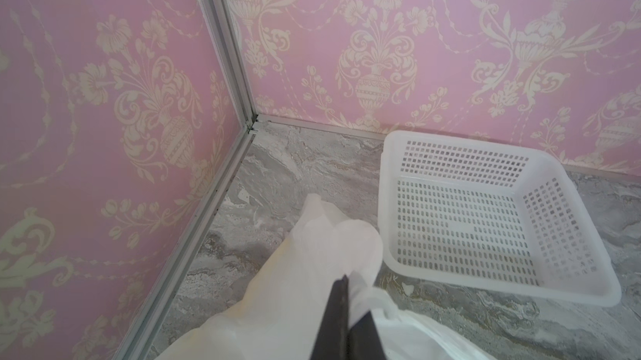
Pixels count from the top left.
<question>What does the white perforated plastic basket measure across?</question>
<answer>Looks like 356 mm.</answer>
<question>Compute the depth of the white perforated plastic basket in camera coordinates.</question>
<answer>The camera is 533 mm from the white perforated plastic basket.</answer>
